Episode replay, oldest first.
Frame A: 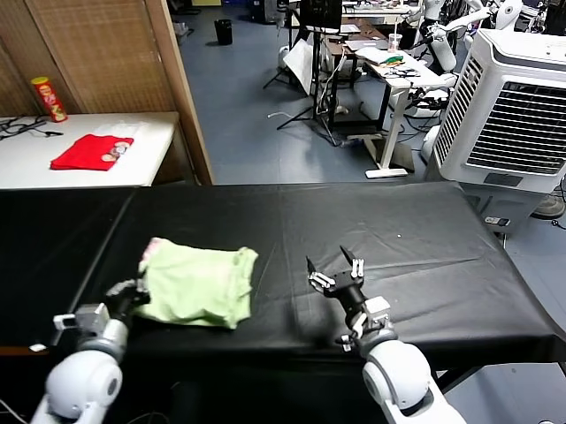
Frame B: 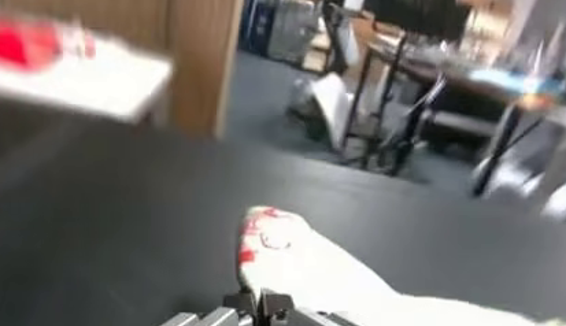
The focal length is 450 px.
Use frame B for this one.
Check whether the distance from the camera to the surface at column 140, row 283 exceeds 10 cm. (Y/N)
Y
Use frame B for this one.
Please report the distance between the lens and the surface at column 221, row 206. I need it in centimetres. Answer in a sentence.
The surface at column 221, row 206 sits 44.4 cm from the camera.
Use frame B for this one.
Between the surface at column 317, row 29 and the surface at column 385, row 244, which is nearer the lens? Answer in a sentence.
Between the surface at column 385, row 244 and the surface at column 317, row 29, the lens is nearest to the surface at column 385, row 244.
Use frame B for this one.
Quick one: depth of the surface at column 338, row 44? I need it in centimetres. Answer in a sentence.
From where the picture was taken, the surface at column 338, row 44 is about 381.6 cm away.
